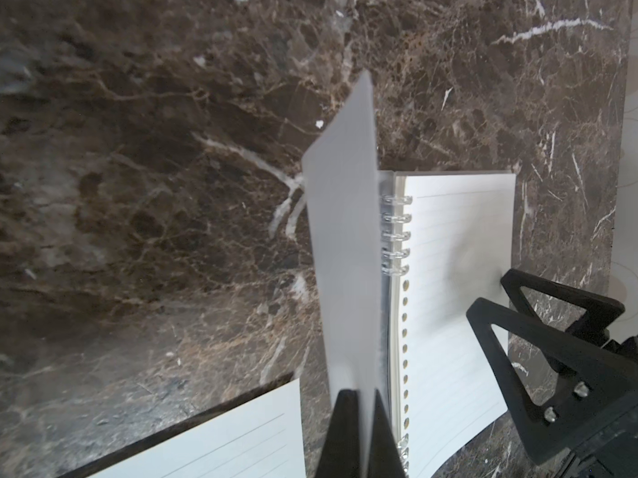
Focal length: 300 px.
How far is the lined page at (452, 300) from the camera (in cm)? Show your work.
Physical span ≈ 21.2 cm
Edges: (446, 459), (457, 174)
Span in the image = √((457 − 446)² + (459 − 174)²) = 285 px
Depth = focal length × physical span / span in the image = 300 × 21.2 / 285 = 22.3 cm
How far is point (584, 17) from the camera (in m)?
0.323
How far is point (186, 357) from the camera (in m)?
0.124
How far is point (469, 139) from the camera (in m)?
0.224
